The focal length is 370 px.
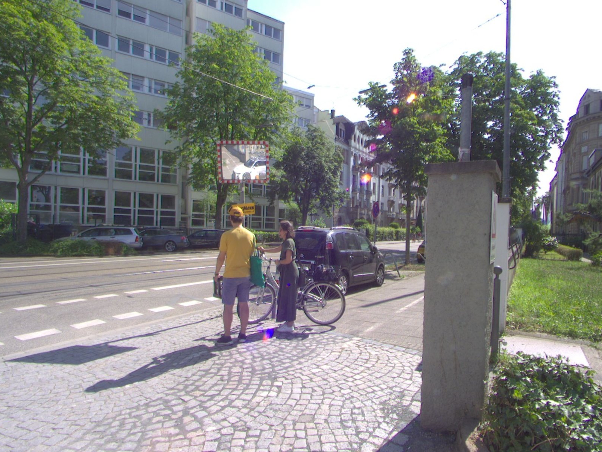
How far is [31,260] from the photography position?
15590 millimetres

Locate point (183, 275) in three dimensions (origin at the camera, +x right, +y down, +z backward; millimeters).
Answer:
(-3725, 1515, -11867)

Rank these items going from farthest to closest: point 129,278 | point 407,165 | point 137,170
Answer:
1. point 137,170
2. point 407,165
3. point 129,278

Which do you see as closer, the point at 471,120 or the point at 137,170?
the point at 471,120

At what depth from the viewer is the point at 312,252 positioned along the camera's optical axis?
8678 millimetres

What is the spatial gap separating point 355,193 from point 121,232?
46842mm

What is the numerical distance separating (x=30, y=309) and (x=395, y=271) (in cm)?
1209

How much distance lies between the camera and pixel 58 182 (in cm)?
2920

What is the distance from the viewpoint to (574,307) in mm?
6453

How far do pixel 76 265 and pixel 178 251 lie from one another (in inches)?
396

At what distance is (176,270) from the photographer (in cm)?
1307

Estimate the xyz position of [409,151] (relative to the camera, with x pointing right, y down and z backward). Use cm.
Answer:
(456, -298, -1532)

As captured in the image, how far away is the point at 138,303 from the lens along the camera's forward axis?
7695 millimetres

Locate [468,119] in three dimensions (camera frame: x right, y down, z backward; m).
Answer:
(1.32, -0.80, -2.88)

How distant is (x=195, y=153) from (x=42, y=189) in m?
13.6

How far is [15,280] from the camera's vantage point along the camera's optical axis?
9.80 m

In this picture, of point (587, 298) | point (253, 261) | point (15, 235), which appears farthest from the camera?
point (15, 235)

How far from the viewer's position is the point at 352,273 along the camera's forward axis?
930 cm

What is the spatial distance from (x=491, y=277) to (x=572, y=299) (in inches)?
244

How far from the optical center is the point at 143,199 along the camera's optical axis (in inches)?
1358

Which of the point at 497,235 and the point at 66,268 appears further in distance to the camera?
the point at 66,268

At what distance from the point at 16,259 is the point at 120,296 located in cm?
1041

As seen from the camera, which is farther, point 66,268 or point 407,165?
point 407,165
